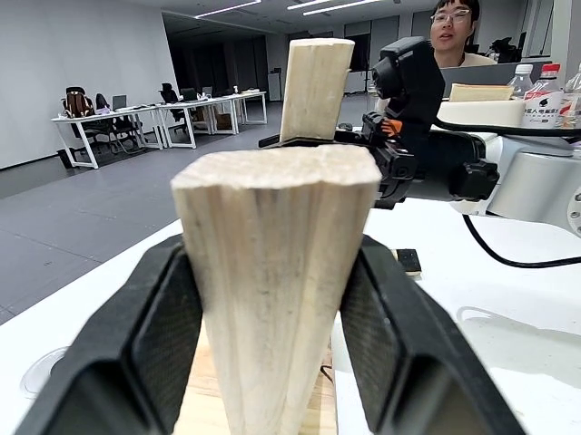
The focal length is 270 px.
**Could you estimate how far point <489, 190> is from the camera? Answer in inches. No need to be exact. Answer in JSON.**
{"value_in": 8}

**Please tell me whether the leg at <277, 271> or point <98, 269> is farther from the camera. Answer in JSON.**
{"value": "point <98, 269>"}

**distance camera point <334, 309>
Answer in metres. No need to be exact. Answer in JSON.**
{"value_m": 0.08}

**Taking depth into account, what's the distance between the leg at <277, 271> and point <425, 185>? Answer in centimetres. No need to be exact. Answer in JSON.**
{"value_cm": 19}

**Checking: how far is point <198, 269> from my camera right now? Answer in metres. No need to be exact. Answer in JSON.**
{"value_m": 0.07}

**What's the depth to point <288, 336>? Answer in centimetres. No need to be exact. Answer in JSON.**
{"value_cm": 8}

